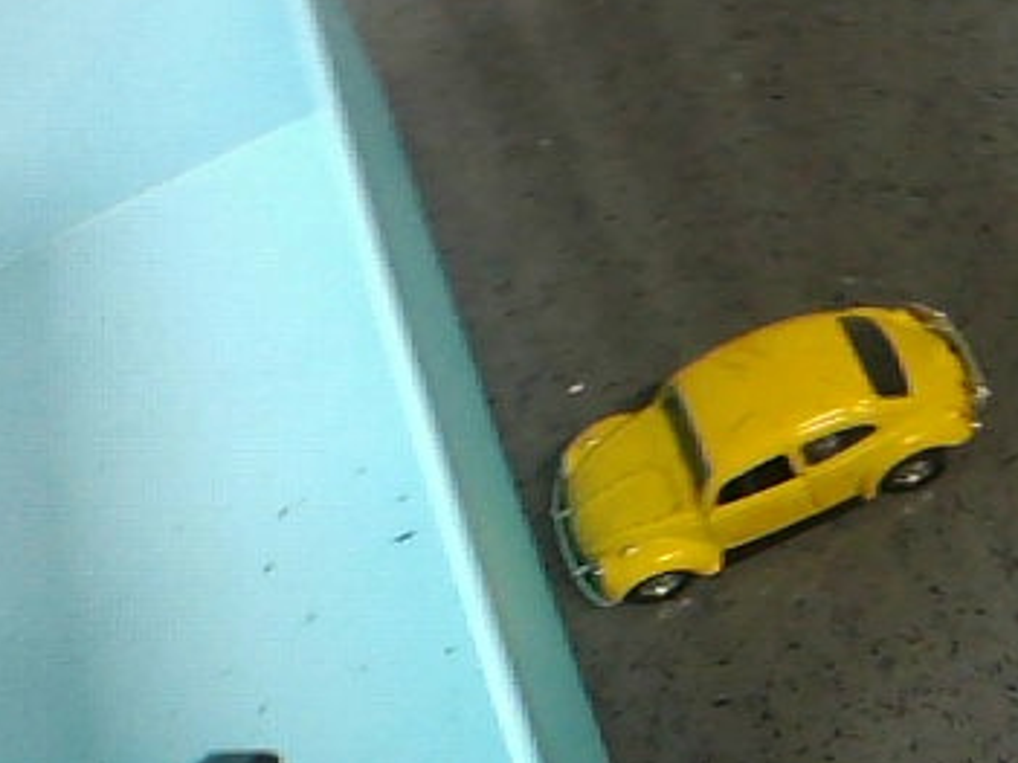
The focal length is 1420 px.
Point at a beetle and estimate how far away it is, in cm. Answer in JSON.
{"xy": [772, 451], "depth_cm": 33.0}
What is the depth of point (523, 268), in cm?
41.7
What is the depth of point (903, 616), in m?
0.342
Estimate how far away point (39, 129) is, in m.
0.429
